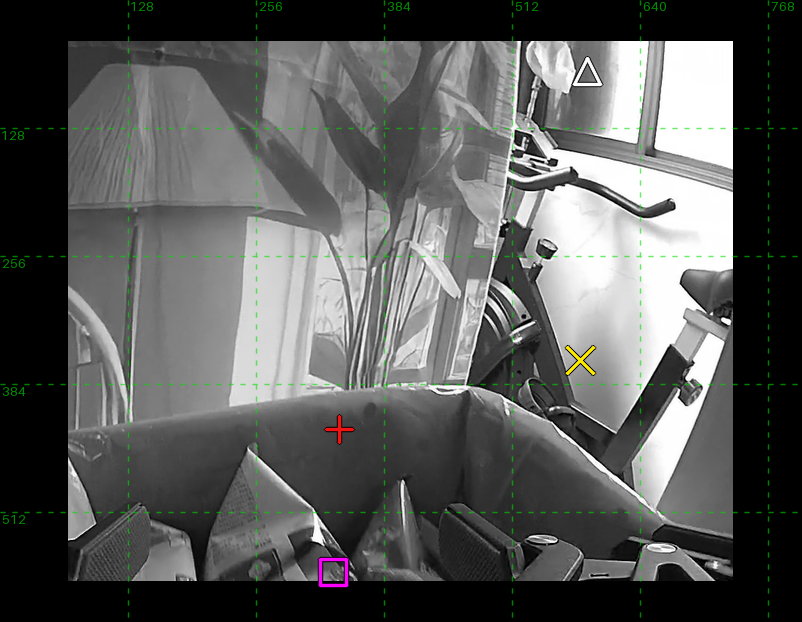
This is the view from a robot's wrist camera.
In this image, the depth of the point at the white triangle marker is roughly 1.74 metres.
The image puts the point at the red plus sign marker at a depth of 0.35 metres.
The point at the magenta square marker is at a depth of 0.26 metres.
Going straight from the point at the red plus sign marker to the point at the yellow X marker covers 1.36 metres.
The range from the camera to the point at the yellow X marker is 1.57 metres.
